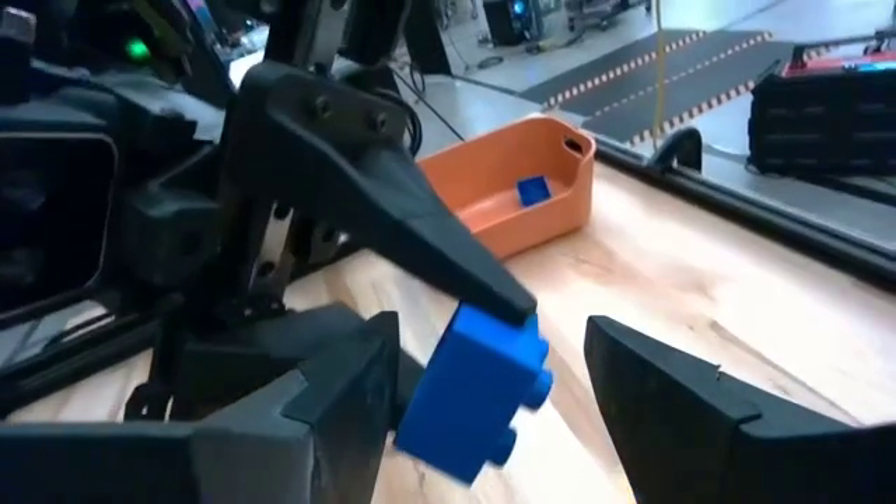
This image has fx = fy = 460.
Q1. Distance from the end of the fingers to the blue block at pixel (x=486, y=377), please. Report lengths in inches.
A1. about 0.9 in

